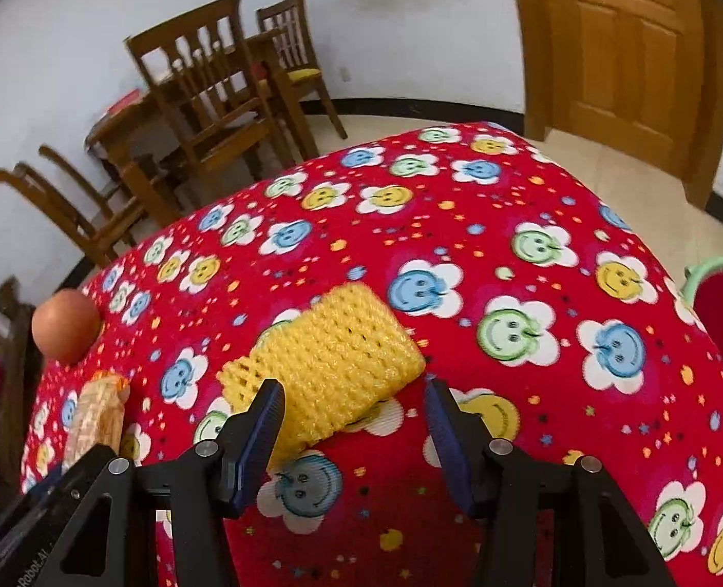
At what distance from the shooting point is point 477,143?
23.7 centimetres

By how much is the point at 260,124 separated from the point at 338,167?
97.6cm

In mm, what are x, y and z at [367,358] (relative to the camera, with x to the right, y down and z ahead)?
(2, 25, 123)

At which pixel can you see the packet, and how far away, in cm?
(97, 415), 11.9 cm

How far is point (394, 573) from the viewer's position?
0.257 ft

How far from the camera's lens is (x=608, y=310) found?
118 mm

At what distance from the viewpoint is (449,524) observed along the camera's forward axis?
8.7cm

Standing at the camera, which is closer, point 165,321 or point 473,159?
point 165,321

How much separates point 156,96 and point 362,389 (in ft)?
3.40

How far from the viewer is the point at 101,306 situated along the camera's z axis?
24.5 cm

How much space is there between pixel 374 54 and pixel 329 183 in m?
1.73

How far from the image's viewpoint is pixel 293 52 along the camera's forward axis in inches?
49.95

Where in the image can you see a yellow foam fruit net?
(326, 359)

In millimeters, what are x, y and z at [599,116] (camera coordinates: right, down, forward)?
(1146, -867, 1025)

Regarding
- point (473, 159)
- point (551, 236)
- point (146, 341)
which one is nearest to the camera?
point (551, 236)

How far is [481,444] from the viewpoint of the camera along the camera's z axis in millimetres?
76

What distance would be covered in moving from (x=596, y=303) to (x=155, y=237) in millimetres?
380

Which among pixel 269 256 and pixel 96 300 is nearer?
pixel 269 256

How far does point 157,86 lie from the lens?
65.1 centimetres
